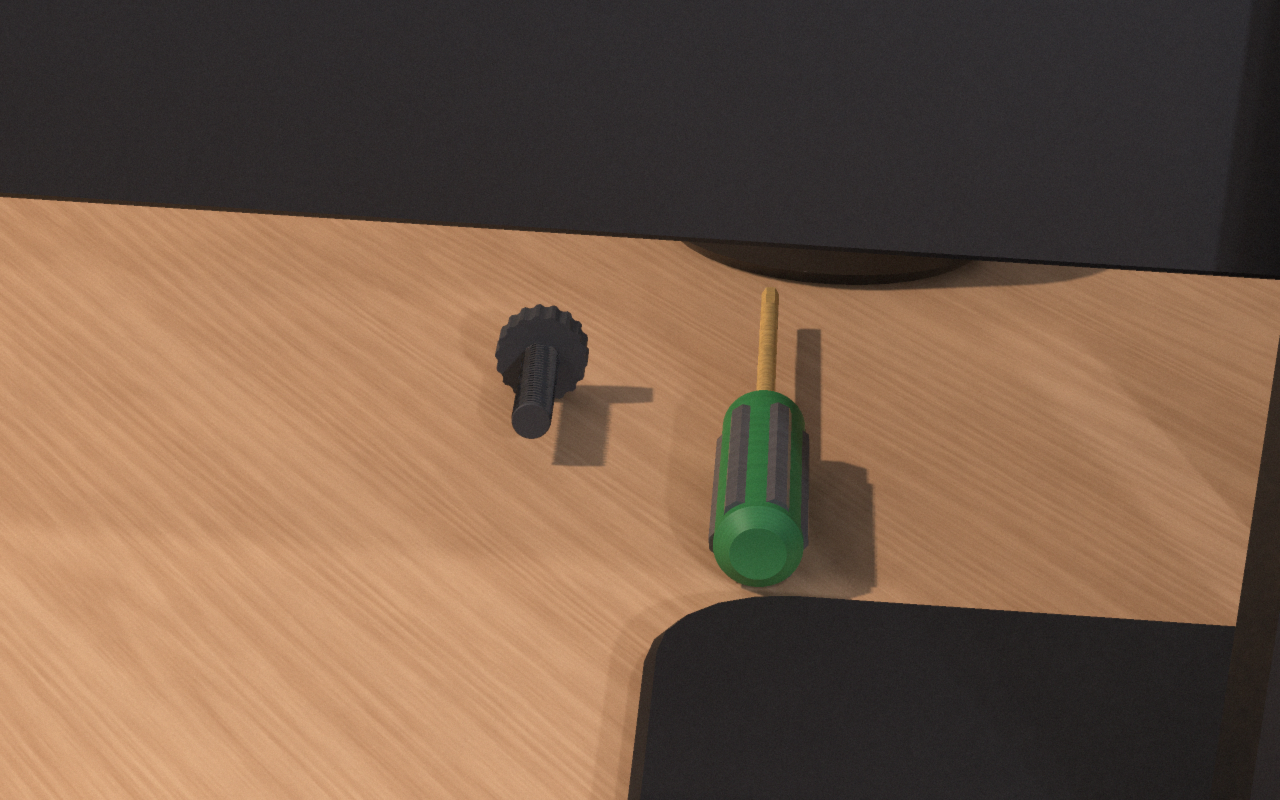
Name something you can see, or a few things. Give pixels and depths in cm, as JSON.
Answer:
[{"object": "bolt", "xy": [540, 364], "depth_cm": 55.9}]

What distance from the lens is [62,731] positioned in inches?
17.51

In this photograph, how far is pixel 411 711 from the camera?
456mm

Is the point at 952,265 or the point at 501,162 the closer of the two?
the point at 501,162

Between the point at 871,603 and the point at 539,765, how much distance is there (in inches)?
2.76

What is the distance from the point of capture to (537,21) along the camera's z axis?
1.151 ft

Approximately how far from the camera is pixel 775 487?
501mm

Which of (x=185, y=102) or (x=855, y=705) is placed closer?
(x=185, y=102)

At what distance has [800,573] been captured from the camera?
1.669 feet

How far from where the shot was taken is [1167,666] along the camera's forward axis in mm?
462

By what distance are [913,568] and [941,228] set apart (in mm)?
163

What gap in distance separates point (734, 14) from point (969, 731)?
0.14m

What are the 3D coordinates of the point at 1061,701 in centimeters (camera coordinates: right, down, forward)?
(6.9, 4.9, 44.9)

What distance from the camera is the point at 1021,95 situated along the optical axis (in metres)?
0.35

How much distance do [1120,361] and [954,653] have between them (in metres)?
0.17

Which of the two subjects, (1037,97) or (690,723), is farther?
(690,723)

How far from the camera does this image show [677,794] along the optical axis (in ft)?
1.37

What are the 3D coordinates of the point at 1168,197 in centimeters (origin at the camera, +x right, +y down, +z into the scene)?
(6.8, -2.6, 35.5)
